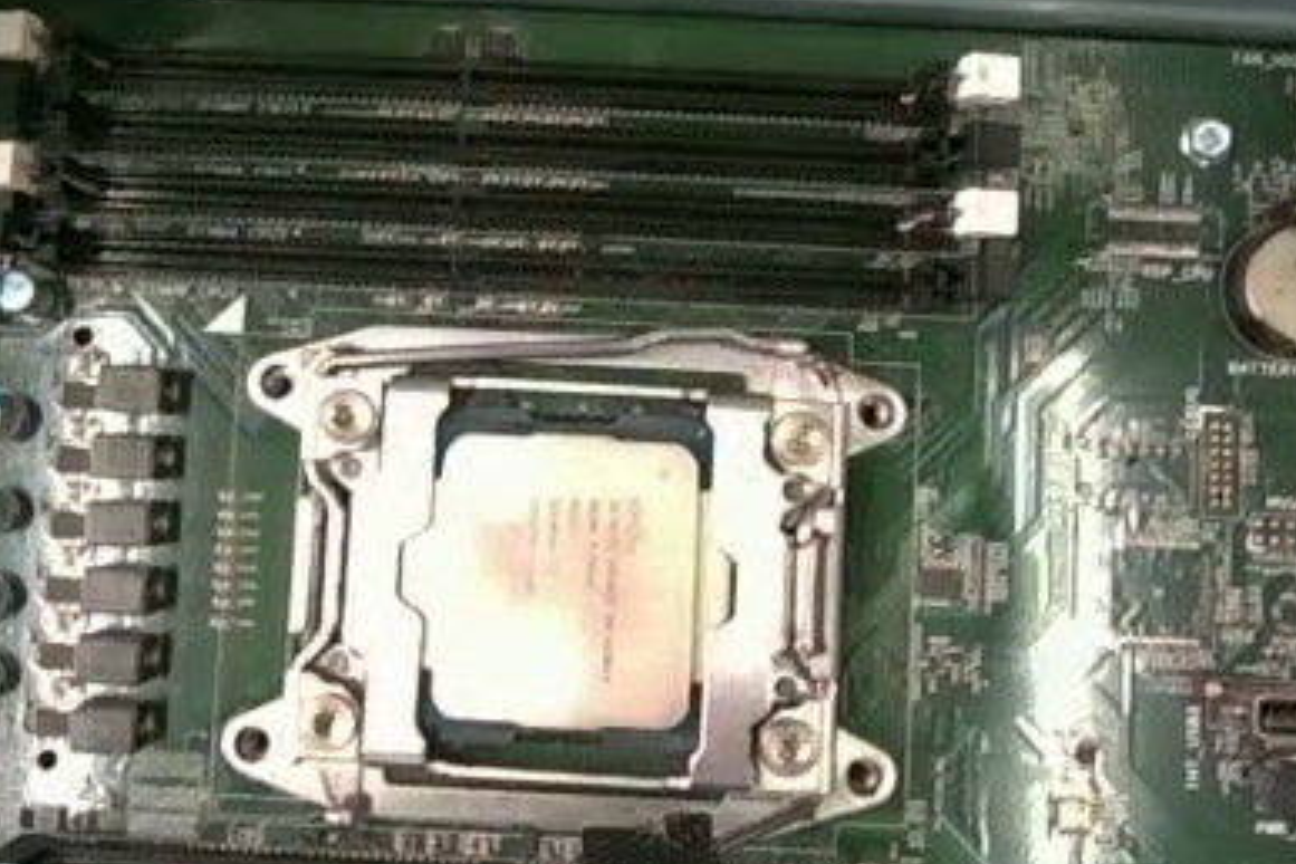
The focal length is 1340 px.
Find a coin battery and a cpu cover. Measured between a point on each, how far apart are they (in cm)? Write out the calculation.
Coin battery: pixel (1294, 282), depth ~ 20.5 cm
Cpu cover: pixel (808, 557), depth ~ 20.1 cm
Difference across the image ~ 8.7 cm
Depth difference = 20.5 - 20.1 = 0.4 cm
Total distance = sqrt(difference across the image**2 + depth difference**2) = sqrt(8.7**2 + 0.4**2) = 8.7 cm
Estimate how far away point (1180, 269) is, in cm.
21.1
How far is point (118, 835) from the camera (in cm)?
20.3
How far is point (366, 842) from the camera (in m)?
0.202
